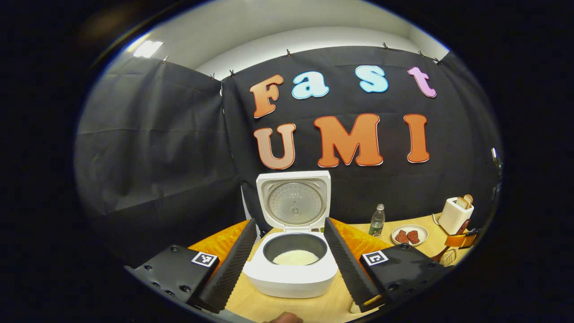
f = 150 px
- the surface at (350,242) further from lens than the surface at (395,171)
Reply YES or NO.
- NO
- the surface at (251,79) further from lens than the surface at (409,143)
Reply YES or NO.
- YES
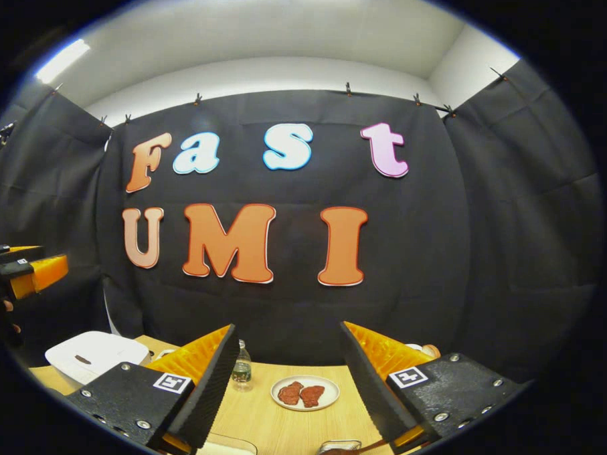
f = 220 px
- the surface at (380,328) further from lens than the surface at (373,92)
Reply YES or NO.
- NO
